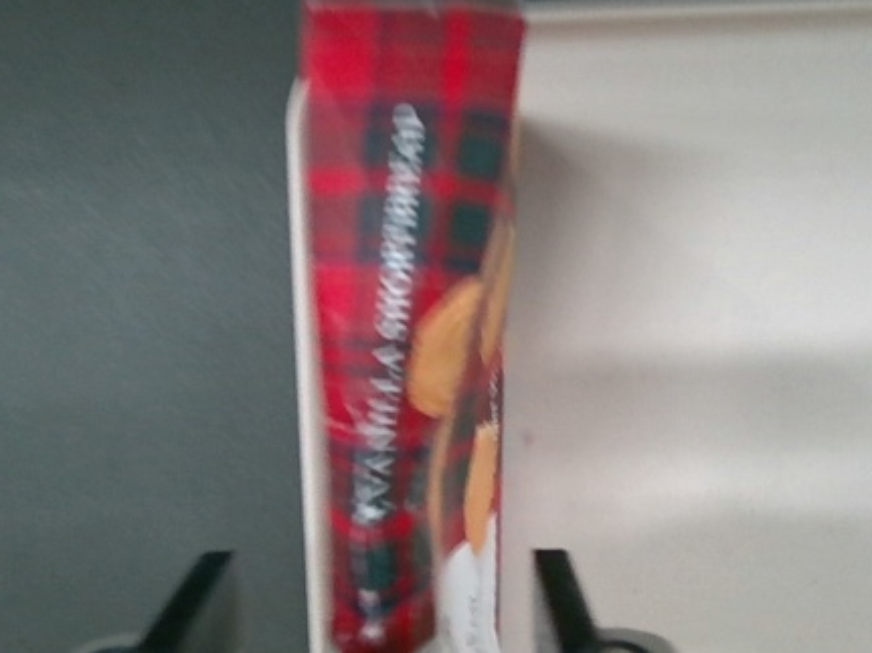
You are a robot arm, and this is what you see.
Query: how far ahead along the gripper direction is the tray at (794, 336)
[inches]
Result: 3.4
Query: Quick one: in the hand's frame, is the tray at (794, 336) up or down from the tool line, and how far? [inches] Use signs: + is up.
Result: 1.4
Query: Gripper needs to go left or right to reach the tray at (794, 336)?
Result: right
